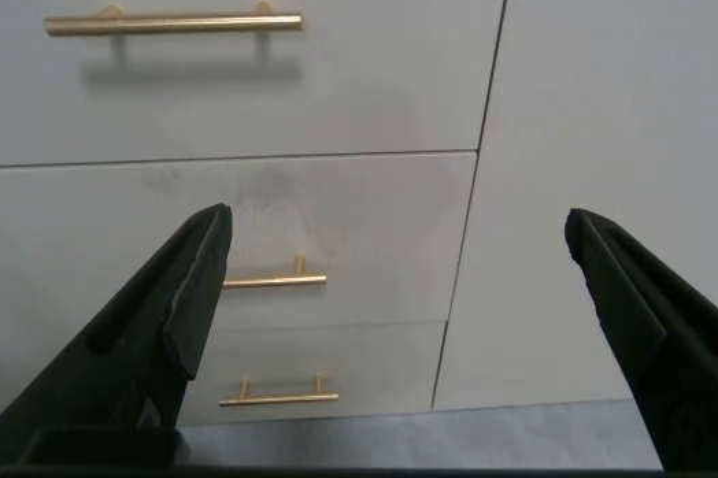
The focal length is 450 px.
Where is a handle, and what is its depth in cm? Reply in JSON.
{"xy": [318, 396], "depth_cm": 57.9}
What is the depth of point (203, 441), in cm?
66.5
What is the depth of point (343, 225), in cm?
40.0
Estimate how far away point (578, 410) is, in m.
0.686
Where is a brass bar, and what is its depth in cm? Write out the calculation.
Pixel: (104, 23)
Edge pixels: (44, 22), (301, 15)
Size in pixels = sqrt((301 - 44)^2 + (22 - 15)^2) = 257 px
True size: about 14.3 cm
Distance from the camera = focal length * true size / size in pixels = 450 * 14.3 / 257 = 25.0 cm
